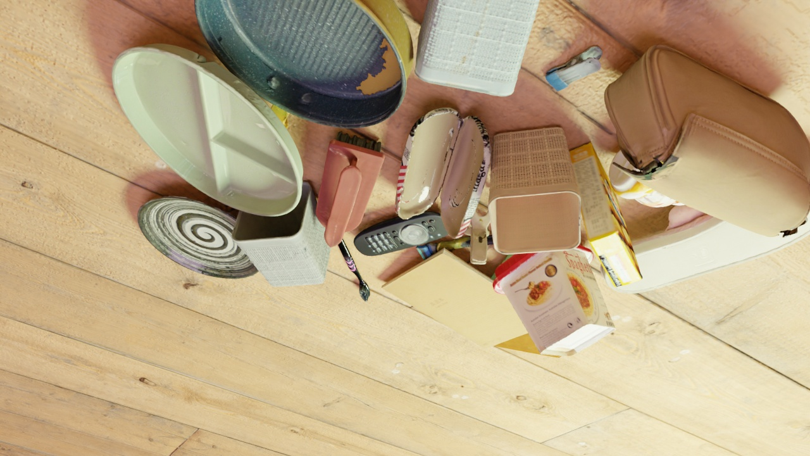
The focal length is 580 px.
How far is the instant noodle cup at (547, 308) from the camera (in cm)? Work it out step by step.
Edge pixels: (530, 253), (568, 355)
Physical size ≈ 13.8 cm
Size in the image = √((568 − 530)² + (355 − 253)²) = 109 px
Distance from the camera = focal length × physical size / size in the image = 580 × 13.8 / 109 = 73.4 cm
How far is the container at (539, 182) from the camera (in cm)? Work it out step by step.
Edge pixels: (534, 128), (534, 253)
Physical size ≈ 13.4 cm
Size in the image = 253 − 128 = 125 px
Distance from the camera = focal length × physical size / size in the image = 580 × 13.4 / 125 = 62.2 cm
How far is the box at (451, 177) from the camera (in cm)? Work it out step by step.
Edge pixels: (446, 107), (409, 219)
Physical size ≈ 13.1 cm
Size in the image = √((446 − 409)² + (219 − 107)²) = 118 px
Distance from the camera = focal length × physical size / size in the image = 580 × 13.1 / 118 = 64.4 cm
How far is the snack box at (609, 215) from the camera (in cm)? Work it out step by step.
Edge pixels: (577, 147), (624, 285)
Physical size ≈ 15.8 cm
Size in the image = √((624 − 577)² + (285 − 147)²) = 146 px
Distance from the camera = focal length × physical size / size in the image = 580 × 15.8 / 146 = 62.8 cm
